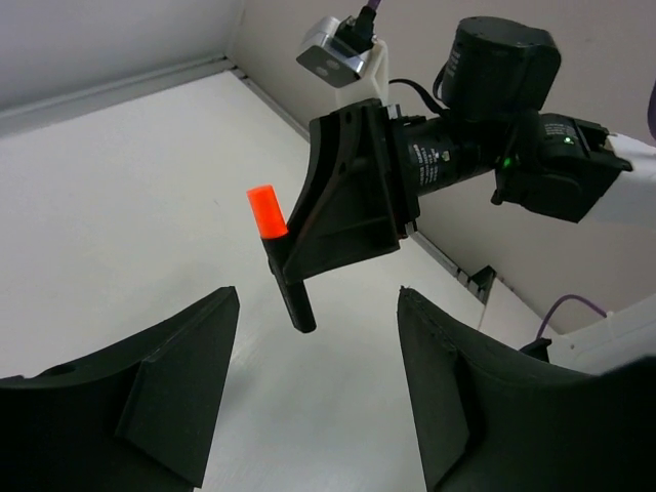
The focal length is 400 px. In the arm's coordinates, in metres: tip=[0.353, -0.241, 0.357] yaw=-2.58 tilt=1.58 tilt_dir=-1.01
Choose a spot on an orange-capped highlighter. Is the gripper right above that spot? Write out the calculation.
Orange-capped highlighter: at (270, 219)
Spot straight below the gripper: (160, 476)
Offset right in the image ~ -0.001 m
Offset up in the image ~ 0.095 m
Image right, in the arm's axes = (cos(yaw), sin(yaw)) = (cos(-2.58), sin(-2.58)) = (-0.846, -0.533)
Image up, in the arm's axes = (-sin(yaw), cos(yaw)) = (0.533, -0.846)
Move = offset right * image right + offset up * image up = -0.001 * (-0.846, -0.533) + 0.095 * (0.533, -0.846) = (0.051, -0.080) m
New position = tip + move = (0.353, -0.241) + (0.051, -0.080) = (0.404, -0.321) m
Length of the move = sqrt(0.051**2 + (-0.080)**2) = 0.095 m
Lined up (within 0.02 m)? 0.095 >= 0.02, so no
